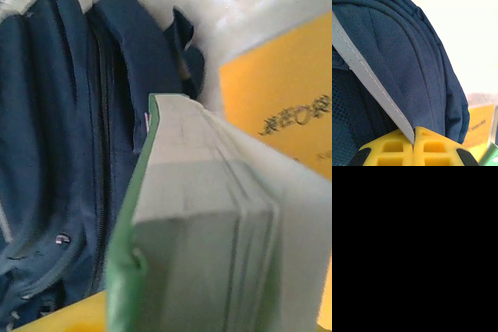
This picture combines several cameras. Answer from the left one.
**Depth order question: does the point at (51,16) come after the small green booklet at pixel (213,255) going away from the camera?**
yes

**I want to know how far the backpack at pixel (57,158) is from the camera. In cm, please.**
roughly 26.6 centimeters

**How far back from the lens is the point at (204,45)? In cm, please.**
roughly 26.3 centimeters

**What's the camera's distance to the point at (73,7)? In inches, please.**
roughly 10.6 inches

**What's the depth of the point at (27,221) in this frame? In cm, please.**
roughly 25.6 centimeters

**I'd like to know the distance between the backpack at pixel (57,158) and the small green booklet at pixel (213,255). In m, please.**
roughly 0.232 meters

